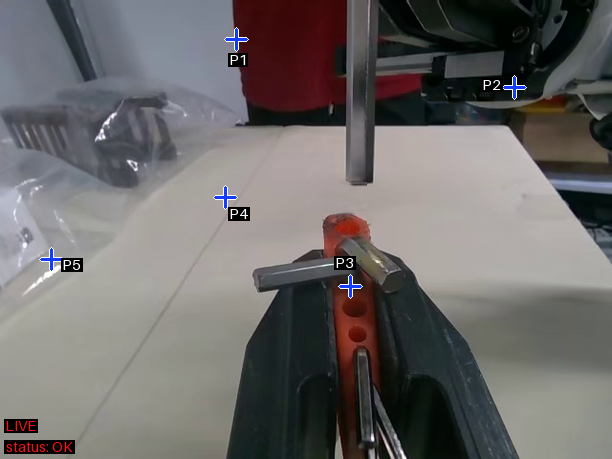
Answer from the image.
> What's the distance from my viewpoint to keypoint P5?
36.6cm
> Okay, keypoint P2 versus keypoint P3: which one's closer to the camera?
Keypoint P3
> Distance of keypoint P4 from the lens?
47.8cm
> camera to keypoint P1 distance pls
70.9cm
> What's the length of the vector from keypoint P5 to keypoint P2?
40.7cm
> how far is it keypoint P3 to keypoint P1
75.0cm
